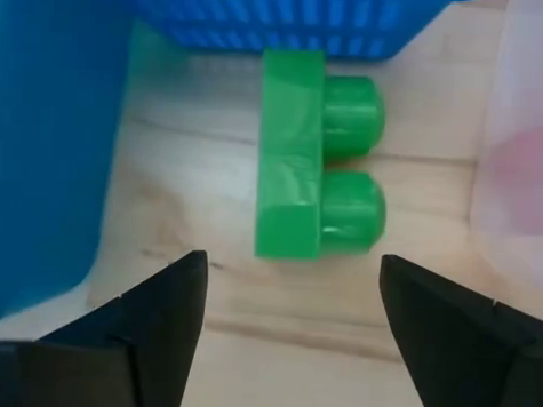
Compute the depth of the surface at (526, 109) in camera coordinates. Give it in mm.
The depth is 131 millimeters.
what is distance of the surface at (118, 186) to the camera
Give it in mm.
Its depth is about 148 millimeters.
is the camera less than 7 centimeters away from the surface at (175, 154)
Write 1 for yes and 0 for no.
0
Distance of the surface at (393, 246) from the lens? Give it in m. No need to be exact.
It's about 0.13 meters away.
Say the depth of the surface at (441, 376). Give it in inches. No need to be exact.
3 inches, roughly.
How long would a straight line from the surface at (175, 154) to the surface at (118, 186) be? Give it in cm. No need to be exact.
~3 centimeters
